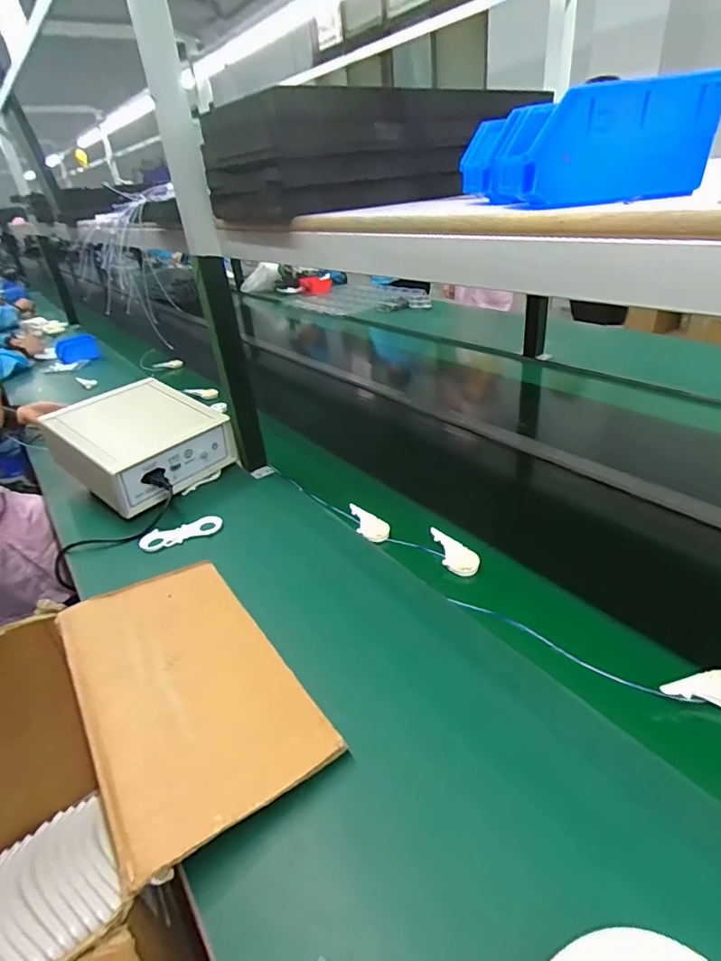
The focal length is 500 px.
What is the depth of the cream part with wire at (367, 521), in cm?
81.2
